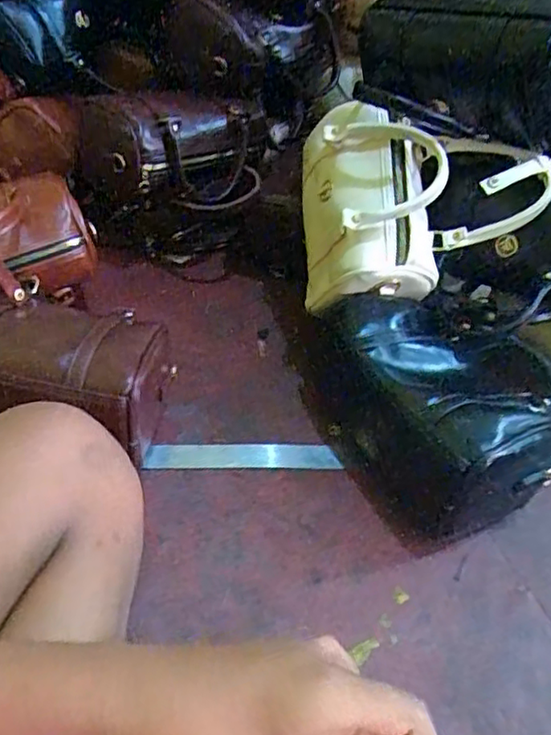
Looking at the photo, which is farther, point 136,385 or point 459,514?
point 459,514

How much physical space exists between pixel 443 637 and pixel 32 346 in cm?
42.5

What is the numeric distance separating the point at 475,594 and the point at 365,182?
0.408 meters

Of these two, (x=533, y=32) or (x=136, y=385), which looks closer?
(x=136, y=385)

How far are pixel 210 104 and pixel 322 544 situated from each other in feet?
2.034

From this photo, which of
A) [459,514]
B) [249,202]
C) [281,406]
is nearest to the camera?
[459,514]

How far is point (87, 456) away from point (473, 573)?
0.365 meters

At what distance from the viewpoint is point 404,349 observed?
0.636 m

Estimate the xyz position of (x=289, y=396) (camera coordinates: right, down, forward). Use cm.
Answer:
(1.5, 3.3, 73.7)

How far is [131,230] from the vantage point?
86.7 cm

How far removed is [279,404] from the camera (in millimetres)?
726

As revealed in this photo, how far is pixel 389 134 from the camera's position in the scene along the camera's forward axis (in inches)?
26.16

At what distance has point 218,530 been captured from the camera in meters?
0.588

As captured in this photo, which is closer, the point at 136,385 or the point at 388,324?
the point at 136,385

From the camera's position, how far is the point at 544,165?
0.660 metres

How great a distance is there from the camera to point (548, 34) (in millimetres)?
600

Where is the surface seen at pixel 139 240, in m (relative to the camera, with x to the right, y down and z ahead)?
(-0.191, -0.177, 0.874)

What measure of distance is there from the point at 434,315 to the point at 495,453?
7.89 inches

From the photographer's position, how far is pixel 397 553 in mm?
596

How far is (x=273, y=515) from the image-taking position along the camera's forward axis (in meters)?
0.604

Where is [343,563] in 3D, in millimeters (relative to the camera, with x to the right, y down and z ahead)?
(58, 172, 582)

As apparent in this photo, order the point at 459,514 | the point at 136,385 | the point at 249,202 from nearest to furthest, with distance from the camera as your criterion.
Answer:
the point at 136,385
the point at 459,514
the point at 249,202

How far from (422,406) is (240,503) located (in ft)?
0.630
